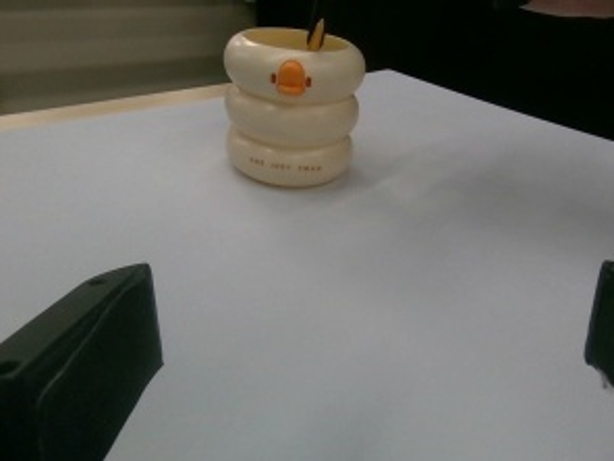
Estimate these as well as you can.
(1) Width across the cup at <289, 98>, please. Give it in centimeters.
Solution: 9.6
